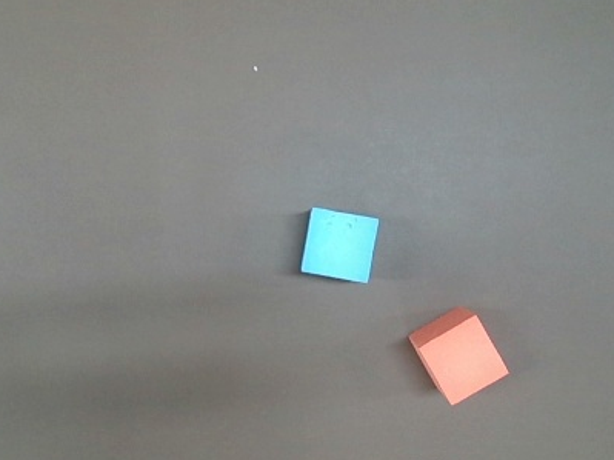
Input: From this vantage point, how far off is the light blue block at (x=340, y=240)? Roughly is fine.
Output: It's 536 mm away.
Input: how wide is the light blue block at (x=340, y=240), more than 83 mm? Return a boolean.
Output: false
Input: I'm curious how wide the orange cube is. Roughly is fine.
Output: I'd put it at 62 mm.
